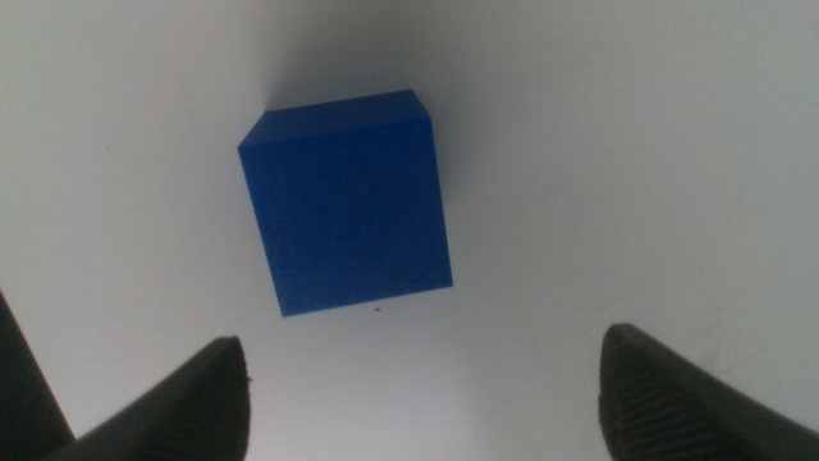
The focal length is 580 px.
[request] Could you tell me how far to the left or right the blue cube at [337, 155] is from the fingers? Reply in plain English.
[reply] Best guess: 0.9 in to the left.
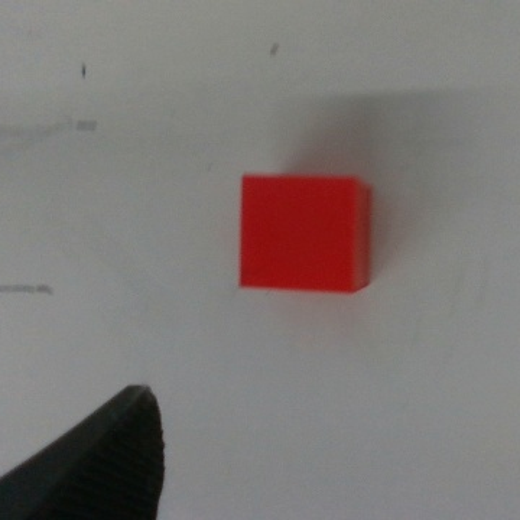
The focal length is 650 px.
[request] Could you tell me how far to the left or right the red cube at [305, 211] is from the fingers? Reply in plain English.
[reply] Best guess: 0.6 in to the left.
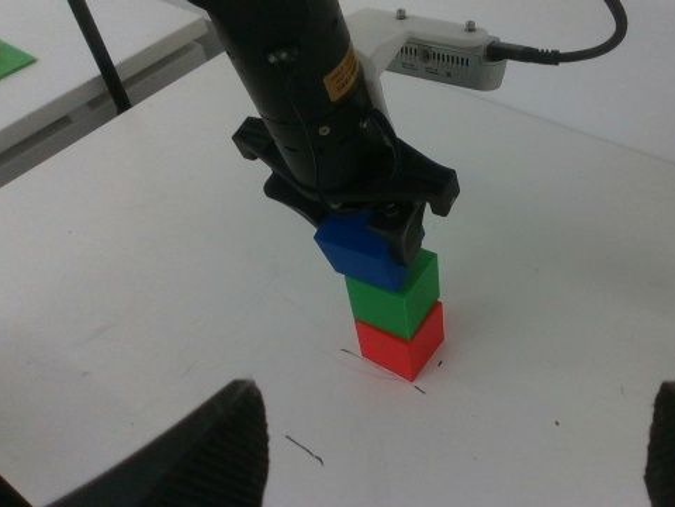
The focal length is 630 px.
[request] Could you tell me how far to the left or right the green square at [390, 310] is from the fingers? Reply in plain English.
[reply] Best guess: 1.3 in to the left.
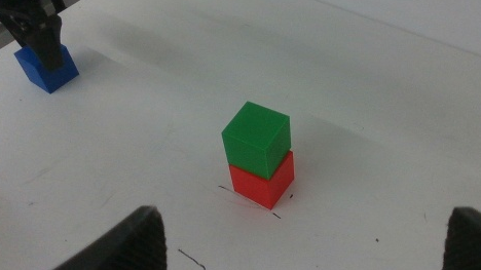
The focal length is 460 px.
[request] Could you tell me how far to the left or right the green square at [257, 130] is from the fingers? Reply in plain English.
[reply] Best guess: 1.2 in to the left.
